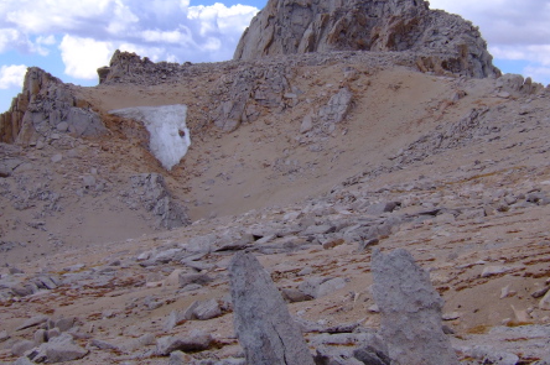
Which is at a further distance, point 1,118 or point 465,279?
point 1,118

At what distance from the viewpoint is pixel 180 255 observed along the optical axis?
84.2ft

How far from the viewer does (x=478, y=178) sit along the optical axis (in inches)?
1278

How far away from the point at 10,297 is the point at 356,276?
12.2 metres

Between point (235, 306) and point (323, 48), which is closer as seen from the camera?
point (235, 306)

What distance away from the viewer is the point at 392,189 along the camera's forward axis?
33.7m

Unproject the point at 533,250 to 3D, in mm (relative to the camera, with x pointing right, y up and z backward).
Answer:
(6348, -1673, -16147)

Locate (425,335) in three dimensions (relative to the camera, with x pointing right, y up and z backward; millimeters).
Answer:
(2033, -2076, -8947)

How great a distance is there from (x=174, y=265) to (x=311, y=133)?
99.5ft

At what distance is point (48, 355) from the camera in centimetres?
1361

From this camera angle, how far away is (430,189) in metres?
32.0

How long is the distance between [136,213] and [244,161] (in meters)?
11.0

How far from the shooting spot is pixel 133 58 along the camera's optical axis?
66.5m

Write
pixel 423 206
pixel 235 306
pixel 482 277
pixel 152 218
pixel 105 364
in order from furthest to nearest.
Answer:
pixel 152 218
pixel 423 206
pixel 482 277
pixel 105 364
pixel 235 306

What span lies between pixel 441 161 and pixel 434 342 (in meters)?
32.2

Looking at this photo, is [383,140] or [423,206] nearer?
[423,206]

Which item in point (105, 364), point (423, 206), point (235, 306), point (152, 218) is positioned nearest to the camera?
point (235, 306)

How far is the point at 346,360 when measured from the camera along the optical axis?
945 centimetres

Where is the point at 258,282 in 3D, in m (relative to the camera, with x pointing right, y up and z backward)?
(-0.25, -1.51, -10.13)

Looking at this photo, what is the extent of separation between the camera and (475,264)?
16.1m

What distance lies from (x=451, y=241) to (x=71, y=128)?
1467 inches

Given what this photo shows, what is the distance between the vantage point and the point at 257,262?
10362 millimetres

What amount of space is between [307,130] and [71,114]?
58.3ft
